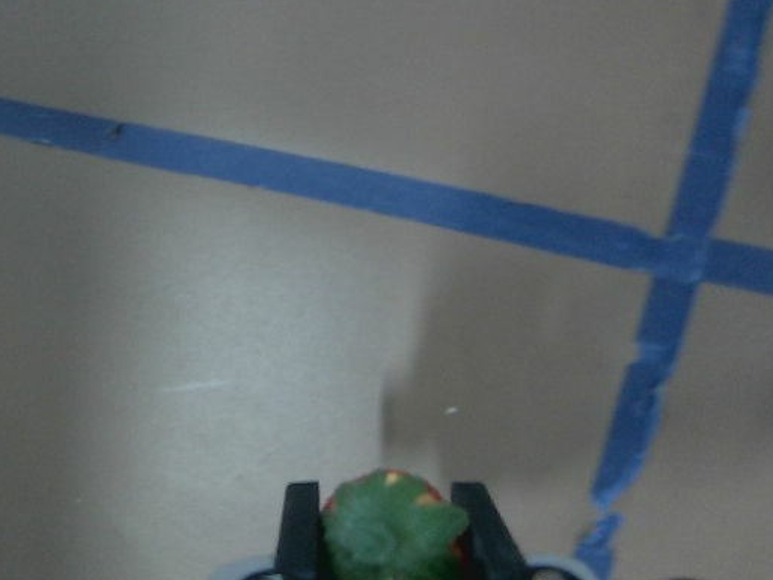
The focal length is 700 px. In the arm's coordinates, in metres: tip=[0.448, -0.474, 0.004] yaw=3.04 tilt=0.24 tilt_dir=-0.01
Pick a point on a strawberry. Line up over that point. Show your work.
Strawberry: at (397, 558)
Going straight down, the gripper lands at: (387, 526)
Gap right in the picture ≈ 0.008 m
Gap up in the picture ≈ 0.010 m (measured in the arm's xy plane; from this camera angle, the point appears below the landing spot)
Picture right, in the arm's axes = (cos(yaw), sin(yaw)) = (cos(3.04), sin(3.04)) = (-0.995, 0.101)
Picture up, in the arm's axes = (-sin(yaw), cos(yaw)) = (-0.101, -0.995)
Move = gap right × picture right + gap up × picture up = 0.008 × (-0.995, 0.101) + 0.010 × (-0.101, -0.995) = (-0.009, -0.009) m
Goal = tip + move = (0.448, -0.474) + (-0.009, -0.009) = (0.439, -0.483) m
Length of the move = √((-0.009)² + (-0.009)²) = 0.013 m
Lined up to begin with (within 0.02 m)? 0.013 < 0.02, so yes
